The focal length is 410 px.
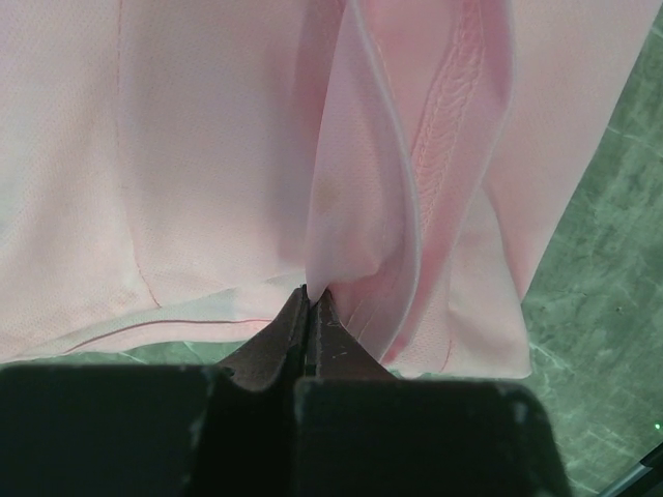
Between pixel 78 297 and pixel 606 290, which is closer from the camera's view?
pixel 78 297

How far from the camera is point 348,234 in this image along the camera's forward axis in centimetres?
14.1

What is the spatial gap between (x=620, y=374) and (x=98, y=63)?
311 millimetres

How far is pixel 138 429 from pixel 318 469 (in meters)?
0.014

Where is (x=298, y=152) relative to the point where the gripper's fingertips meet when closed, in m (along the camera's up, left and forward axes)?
(0.055, 0.006, 0.005)

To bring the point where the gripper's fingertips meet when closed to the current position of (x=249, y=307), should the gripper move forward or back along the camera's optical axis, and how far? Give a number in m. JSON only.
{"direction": "forward", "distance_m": 0.044}

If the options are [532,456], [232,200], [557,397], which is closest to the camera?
[532,456]

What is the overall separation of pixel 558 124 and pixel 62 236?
0.675 feet

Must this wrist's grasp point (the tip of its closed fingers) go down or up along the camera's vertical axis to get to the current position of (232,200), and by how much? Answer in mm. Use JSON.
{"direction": "up", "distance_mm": 38}

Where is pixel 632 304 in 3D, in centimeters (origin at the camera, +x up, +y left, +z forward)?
(-2.9, -16.1, 21.3)

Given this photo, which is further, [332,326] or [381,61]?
[381,61]

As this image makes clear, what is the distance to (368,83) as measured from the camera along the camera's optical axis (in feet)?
0.433

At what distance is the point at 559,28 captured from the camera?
0.447 ft

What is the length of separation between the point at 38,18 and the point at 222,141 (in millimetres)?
67

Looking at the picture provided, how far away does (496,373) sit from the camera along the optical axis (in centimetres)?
20.5

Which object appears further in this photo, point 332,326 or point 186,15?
point 186,15

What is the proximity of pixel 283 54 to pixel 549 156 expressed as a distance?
0.365ft

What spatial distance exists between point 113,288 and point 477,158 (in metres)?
0.163

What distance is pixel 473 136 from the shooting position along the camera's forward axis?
147 millimetres

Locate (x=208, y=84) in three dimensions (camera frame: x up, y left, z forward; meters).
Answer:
(0.058, 0.042, 0.141)

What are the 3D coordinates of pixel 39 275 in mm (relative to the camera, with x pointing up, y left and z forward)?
(-11, 126, 175)

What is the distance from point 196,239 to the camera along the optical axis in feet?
0.560

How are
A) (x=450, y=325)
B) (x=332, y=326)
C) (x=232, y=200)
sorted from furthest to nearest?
(x=450, y=325)
(x=232, y=200)
(x=332, y=326)

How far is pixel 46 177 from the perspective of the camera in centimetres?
15.6

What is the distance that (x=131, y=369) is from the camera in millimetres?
34

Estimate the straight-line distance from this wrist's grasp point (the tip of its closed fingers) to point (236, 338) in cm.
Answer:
7.5

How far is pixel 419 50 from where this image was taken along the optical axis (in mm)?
137
